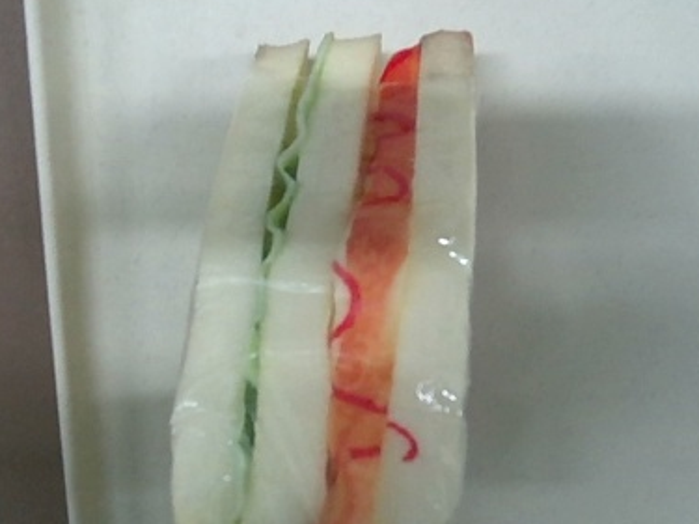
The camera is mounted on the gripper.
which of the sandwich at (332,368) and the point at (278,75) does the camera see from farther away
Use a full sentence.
Given the sandwich at (332,368) and the point at (278,75), the farther one from the lens is the point at (278,75).
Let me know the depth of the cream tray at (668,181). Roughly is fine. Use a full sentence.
Along the camera's viewing axis, the cream tray at (668,181) is 0.19 m out.
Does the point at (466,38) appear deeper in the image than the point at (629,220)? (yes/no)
No
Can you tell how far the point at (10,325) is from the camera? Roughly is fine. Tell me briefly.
The depth of the point at (10,325) is 0.21 m.
